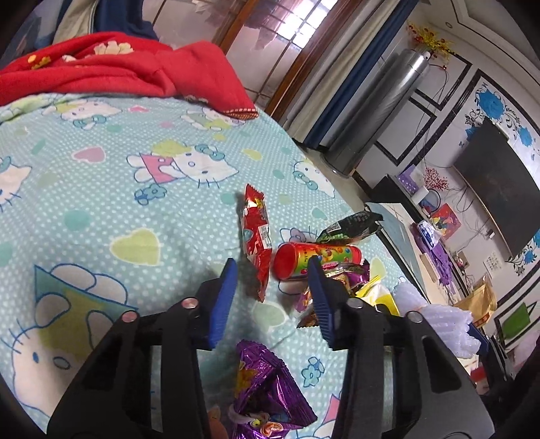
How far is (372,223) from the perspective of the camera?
0.175m

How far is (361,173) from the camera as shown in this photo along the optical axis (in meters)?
2.382

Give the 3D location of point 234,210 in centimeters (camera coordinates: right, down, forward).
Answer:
(-3.3, -0.4, 19.6)

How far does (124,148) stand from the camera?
0.171 m

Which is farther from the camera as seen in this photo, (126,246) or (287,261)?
(287,261)

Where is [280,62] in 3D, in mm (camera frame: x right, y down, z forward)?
(101, -1404, 1541)

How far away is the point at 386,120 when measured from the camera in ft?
6.061

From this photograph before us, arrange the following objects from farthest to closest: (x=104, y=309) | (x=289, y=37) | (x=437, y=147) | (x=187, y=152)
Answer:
(x=437, y=147) > (x=289, y=37) > (x=187, y=152) > (x=104, y=309)

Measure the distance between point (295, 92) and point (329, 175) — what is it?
935 mm

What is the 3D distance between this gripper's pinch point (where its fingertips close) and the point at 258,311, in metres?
0.035

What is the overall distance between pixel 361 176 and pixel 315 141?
793 mm

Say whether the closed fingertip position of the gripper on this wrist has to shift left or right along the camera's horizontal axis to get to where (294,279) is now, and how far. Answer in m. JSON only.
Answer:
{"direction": "right", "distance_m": 0.021}

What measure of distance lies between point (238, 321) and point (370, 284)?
136 mm

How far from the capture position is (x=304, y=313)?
0.154 metres

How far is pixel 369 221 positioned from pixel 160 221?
179 millimetres

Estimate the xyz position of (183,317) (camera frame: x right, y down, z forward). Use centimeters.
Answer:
(-3.3, 4.0, 6.8)

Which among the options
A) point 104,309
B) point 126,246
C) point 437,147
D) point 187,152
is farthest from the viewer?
point 437,147

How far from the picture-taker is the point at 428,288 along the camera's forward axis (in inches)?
25.72

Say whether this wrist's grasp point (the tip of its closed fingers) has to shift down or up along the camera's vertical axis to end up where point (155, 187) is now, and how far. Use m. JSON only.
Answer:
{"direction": "up", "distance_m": 0.059}

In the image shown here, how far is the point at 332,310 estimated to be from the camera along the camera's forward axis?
7.6 centimetres

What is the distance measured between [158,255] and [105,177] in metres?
0.091

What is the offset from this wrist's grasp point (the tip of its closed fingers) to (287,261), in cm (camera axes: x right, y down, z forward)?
(1.4, 0.1, 3.0)

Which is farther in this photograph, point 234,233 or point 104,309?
point 234,233

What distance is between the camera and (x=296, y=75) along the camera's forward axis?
66.50 inches

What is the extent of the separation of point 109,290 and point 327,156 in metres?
2.462

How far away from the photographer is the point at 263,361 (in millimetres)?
92

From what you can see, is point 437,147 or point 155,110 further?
point 437,147
